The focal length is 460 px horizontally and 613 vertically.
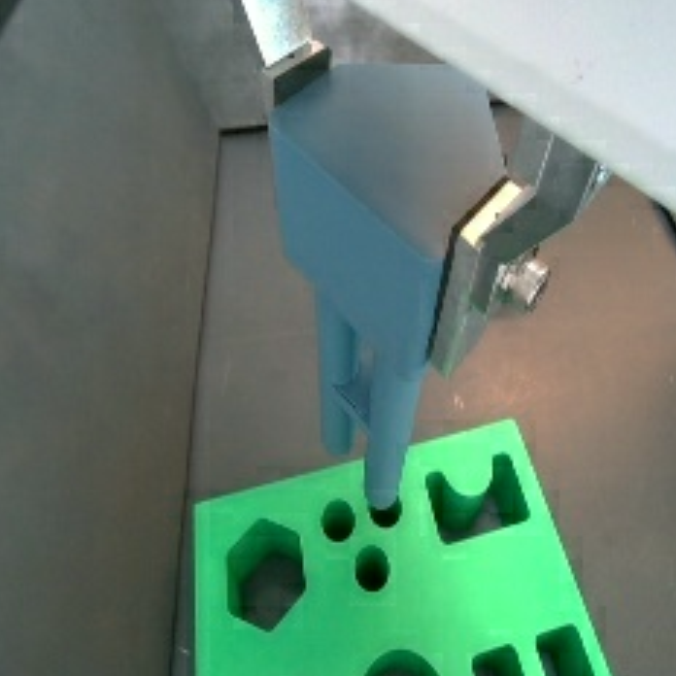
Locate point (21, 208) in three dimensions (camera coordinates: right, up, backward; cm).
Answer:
(-23.5, 7.2, -33.9)

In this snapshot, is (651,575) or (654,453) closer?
(651,575)

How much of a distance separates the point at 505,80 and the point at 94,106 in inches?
17.91

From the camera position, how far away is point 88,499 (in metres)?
0.299

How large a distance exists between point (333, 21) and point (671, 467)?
0.508 meters

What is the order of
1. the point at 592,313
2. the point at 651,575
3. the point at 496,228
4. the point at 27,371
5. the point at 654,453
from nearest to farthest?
the point at 496,228 < the point at 27,371 < the point at 651,575 < the point at 654,453 < the point at 592,313

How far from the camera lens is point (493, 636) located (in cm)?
26.2

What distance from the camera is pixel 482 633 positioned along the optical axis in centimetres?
26.3

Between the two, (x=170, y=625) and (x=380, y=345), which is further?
(x=170, y=625)

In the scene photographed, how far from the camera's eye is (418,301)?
13.1cm

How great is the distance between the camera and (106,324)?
35.7cm

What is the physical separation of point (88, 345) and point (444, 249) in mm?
305

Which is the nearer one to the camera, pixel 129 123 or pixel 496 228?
pixel 496 228

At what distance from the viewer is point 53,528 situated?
0.908ft

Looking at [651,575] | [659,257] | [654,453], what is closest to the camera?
[651,575]

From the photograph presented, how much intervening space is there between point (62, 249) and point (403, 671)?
34.0cm

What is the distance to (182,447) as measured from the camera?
37.0 centimetres

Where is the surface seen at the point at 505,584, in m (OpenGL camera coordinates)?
(0.103, -0.113, -0.275)

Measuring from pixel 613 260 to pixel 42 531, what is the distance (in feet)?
1.709

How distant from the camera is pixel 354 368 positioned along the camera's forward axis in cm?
19.7

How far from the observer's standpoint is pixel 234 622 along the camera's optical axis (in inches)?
10.64

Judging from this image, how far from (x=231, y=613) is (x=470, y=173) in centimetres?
24.7

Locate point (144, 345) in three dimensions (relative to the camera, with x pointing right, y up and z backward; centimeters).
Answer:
(-16.0, -0.5, -37.7)
